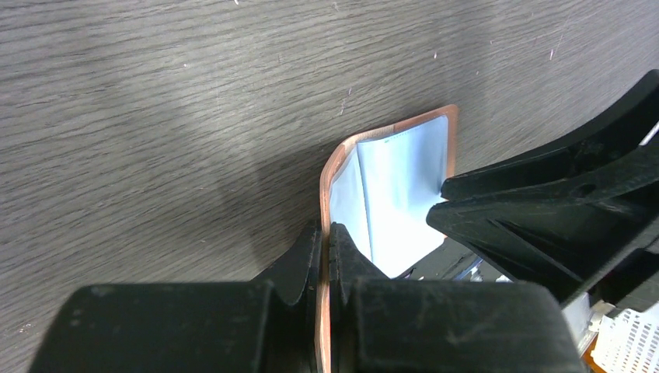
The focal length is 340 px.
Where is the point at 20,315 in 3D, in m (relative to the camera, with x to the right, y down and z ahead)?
(-0.111, 0.046, 0.119)

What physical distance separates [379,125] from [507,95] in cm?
14.0

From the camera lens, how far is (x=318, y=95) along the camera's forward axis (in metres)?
0.17

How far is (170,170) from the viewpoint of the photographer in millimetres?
136

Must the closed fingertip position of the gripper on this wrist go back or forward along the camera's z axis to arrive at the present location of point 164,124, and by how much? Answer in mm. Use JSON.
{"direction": "back", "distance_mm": 20}

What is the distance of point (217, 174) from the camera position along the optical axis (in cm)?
14.8

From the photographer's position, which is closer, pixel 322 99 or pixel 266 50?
pixel 266 50

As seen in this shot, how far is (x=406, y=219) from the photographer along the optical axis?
223mm

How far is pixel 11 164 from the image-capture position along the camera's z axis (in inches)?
4.21

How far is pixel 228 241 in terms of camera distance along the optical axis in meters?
0.16

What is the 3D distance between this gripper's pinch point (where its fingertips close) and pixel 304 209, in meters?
0.03

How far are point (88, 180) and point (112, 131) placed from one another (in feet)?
0.06

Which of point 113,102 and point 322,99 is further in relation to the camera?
point 322,99

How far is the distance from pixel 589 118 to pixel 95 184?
47.9 cm

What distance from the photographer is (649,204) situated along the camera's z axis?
13.2cm

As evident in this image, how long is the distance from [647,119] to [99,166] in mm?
237

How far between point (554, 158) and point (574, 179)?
34mm

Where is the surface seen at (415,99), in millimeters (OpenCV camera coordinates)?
(53, -54, 208)

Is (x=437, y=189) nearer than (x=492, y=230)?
No

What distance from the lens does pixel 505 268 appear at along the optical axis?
7.08 inches

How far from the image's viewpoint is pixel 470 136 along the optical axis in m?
0.25

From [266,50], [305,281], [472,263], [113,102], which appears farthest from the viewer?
[472,263]

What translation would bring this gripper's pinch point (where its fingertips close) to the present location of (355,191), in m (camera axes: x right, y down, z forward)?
(0.018, -0.016, 0.040)

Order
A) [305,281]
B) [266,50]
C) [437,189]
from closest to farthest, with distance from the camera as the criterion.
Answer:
[305,281] < [266,50] < [437,189]

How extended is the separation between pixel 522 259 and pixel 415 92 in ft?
0.37

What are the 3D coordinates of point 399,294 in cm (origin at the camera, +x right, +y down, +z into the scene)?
(0.7, 1.1, 3.4)

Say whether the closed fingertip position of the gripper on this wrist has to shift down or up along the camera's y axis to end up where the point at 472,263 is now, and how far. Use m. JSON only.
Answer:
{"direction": "down", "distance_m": 0.052}
